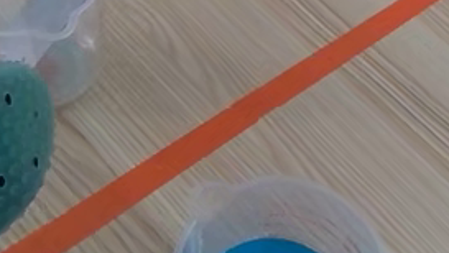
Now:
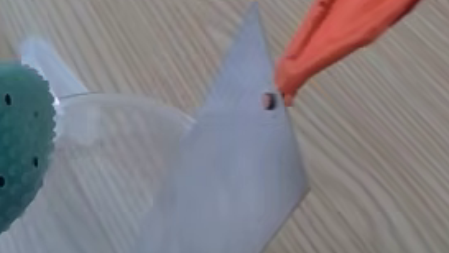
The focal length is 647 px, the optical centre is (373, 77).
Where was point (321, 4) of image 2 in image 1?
out of view
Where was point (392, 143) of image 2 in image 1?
out of view
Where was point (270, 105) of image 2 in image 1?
out of view
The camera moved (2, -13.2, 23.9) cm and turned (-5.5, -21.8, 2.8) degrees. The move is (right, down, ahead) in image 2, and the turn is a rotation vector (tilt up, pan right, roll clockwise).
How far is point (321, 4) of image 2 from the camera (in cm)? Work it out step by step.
Same point in image 1: out of view, so can't triangulate
Depth ≈ 10.5 cm
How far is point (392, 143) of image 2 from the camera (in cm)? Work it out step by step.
Same point in image 1: out of view, so can't triangulate
Depth ≈ 25.4 cm
